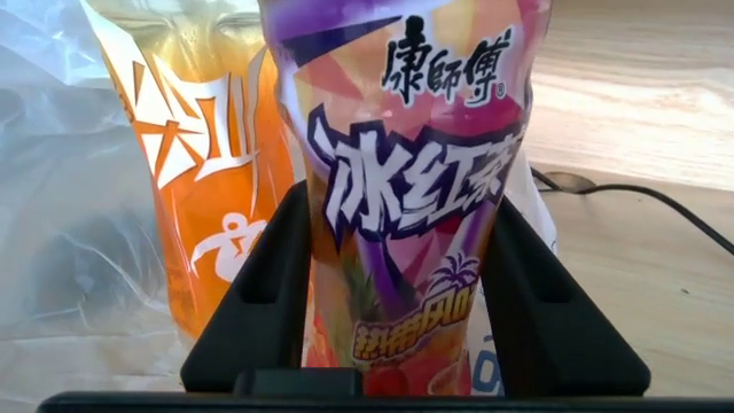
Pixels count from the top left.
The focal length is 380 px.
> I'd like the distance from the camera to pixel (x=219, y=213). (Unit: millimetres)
~117mm
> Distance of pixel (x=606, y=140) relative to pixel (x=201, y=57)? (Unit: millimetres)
~365mm
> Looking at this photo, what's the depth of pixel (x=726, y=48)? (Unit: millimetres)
~285mm
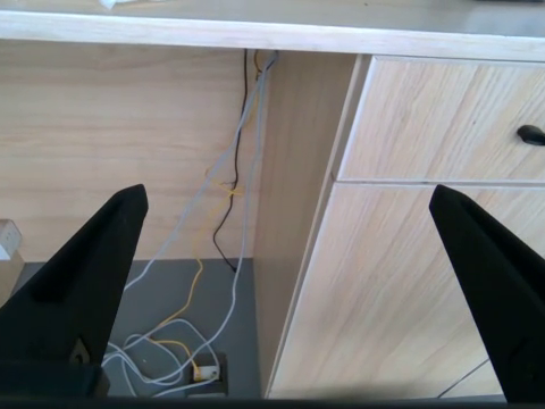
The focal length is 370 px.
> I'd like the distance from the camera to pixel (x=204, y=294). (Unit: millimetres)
~1173mm
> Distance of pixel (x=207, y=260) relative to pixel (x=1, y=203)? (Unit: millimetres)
~605mm
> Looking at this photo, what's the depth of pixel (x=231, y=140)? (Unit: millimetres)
~929mm
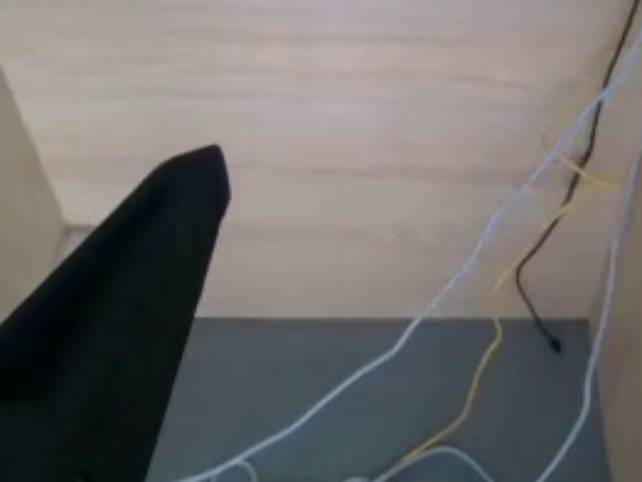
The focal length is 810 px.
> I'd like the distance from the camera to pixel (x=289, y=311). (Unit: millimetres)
~1293mm
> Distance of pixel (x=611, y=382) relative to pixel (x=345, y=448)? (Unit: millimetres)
~380mm
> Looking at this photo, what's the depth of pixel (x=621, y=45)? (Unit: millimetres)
~858mm
